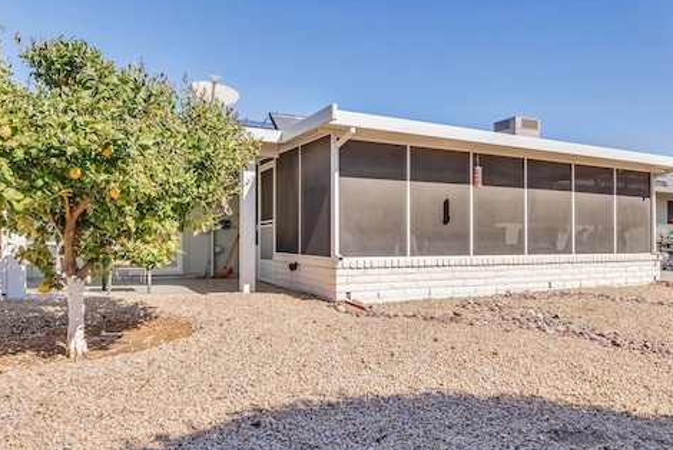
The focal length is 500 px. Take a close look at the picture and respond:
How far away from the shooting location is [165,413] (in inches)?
128

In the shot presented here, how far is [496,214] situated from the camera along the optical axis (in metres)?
8.74

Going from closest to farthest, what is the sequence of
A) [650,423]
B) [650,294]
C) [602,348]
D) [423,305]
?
[650,423] < [602,348] < [423,305] < [650,294]

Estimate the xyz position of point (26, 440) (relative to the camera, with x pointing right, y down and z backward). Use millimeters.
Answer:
(-1713, 1196, -2819)

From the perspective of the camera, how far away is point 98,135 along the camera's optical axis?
398cm

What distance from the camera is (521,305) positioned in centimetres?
742

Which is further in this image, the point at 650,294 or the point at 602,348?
the point at 650,294

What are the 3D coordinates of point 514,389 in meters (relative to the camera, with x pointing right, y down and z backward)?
(1.40, 1.28, -3.78)

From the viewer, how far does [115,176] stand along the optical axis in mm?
4024

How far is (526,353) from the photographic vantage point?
4.76 meters

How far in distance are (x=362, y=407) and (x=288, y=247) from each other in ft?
19.6

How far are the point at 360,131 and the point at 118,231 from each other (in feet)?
13.1

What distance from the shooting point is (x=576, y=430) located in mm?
3003

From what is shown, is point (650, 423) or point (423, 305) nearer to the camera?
point (650, 423)

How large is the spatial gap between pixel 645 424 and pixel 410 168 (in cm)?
547

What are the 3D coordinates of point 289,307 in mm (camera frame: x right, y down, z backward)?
(-640, 1151, -6968)

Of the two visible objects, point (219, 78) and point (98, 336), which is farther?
point (219, 78)

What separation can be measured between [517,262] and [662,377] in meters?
4.86

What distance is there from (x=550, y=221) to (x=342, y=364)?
6.48 metres

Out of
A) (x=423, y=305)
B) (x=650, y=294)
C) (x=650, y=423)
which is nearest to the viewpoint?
(x=650, y=423)

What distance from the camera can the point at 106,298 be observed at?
738 centimetres

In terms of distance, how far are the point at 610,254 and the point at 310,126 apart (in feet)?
22.5

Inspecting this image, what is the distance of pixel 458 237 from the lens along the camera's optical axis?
843 centimetres
